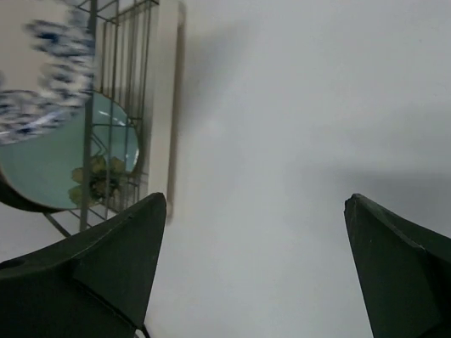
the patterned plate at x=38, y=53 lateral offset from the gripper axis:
left by 186 mm
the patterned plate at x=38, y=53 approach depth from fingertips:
169 mm
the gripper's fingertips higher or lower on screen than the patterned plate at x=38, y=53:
lower
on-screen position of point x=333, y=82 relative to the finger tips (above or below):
above
